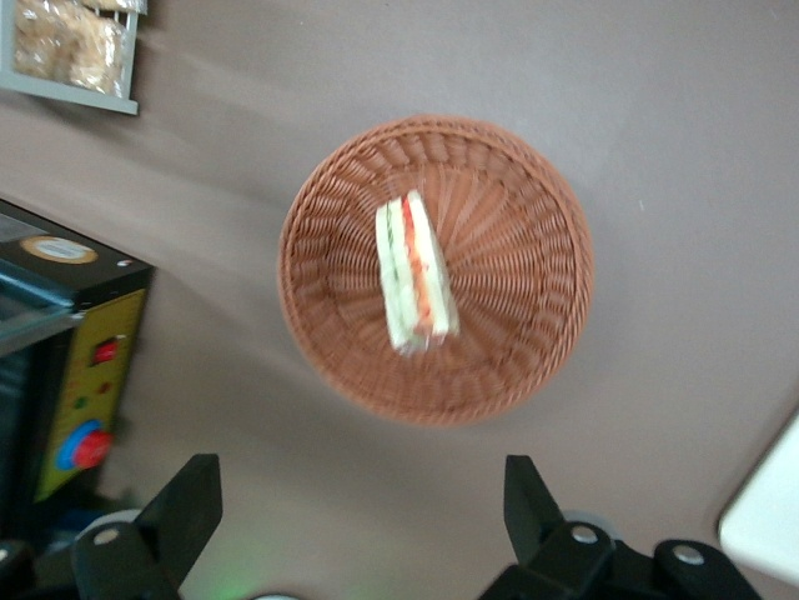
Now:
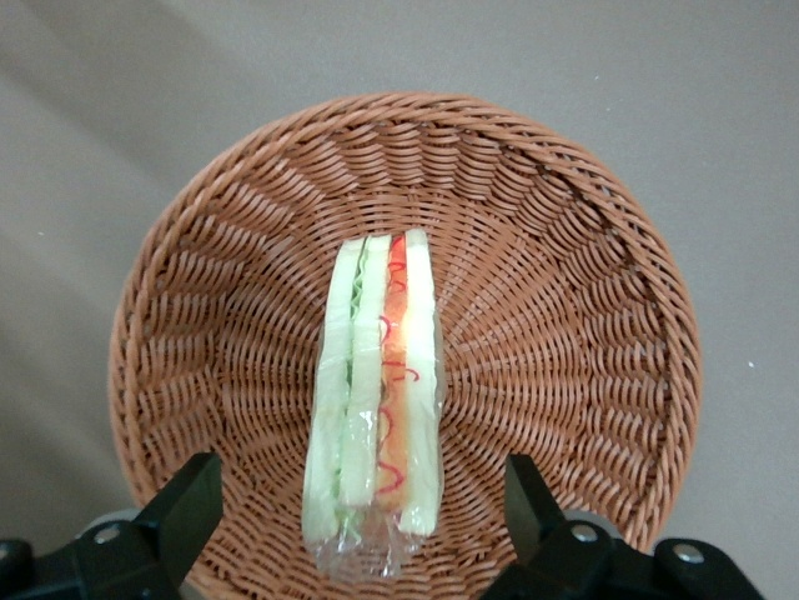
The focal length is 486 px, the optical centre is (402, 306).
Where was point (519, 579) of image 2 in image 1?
on the gripper
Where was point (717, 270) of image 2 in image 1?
[604, 154]
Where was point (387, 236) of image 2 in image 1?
[399, 199]
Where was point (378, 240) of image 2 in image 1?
[394, 203]
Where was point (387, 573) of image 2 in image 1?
[430, 352]
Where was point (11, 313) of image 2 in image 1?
[221, 298]
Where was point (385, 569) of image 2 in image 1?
[429, 351]
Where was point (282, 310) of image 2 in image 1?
[357, 255]
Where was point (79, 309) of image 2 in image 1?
[252, 286]
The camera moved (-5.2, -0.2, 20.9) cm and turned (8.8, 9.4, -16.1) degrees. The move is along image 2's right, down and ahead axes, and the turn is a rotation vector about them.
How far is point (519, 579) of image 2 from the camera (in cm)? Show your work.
Match in image 1: it moves with the camera, so can't triangulate
Depth by eye ~ 8.4 cm
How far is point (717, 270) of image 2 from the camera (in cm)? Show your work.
Match in image 1: (604, 154)
Lens distortion: small
With the camera's turn undone = (604, 154) rotated by (-8.8, -9.4, 16.1) degrees = (533, 284)
Parallax in x = 533 - 717 = -184 px
Pixels from centre = 533 - 402 = 131 px
Depth = (focal length * move right - pixels from centre * move ahead) / parallax = (486 * (-5.2) - 131 * 20.9) / (-184) = (-2527.2 - 2737.9) / (-184) = -5265.1 / (-184) = 28.6 cm
